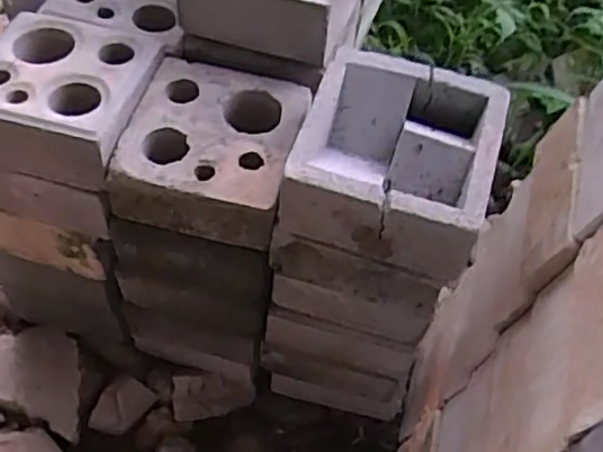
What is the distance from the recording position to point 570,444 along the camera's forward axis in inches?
22.52

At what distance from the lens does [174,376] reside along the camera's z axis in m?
1.17

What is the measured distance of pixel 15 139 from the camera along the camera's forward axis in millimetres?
814

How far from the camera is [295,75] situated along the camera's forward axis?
35.99 inches

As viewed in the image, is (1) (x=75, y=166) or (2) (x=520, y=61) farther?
(2) (x=520, y=61)

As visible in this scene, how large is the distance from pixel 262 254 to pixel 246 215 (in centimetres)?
6.6

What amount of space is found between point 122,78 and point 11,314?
530 millimetres

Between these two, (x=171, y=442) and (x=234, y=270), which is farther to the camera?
(x=171, y=442)

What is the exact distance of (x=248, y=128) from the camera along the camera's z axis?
856mm

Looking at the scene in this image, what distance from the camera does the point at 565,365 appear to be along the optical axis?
62.6cm

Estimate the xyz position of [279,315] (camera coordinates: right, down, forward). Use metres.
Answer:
(-0.029, 0.118, 0.939)

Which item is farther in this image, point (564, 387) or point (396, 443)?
point (396, 443)

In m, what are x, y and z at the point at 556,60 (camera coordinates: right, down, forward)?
(0.608, -0.396, 1.721)

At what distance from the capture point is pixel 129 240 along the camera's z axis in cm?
89.5

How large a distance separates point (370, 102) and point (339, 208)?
0.15 metres

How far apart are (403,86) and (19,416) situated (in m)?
0.77

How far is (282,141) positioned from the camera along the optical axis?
33.00 inches

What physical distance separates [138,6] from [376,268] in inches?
19.76

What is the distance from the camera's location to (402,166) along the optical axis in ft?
2.50

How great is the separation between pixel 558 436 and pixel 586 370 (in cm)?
6.6

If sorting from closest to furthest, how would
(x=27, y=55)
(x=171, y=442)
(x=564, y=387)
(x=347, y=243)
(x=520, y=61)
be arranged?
(x=564, y=387), (x=347, y=243), (x=27, y=55), (x=171, y=442), (x=520, y=61)

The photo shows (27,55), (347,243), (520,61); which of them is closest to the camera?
(347,243)

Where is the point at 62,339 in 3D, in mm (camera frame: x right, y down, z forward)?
(-391, 185, 1152)
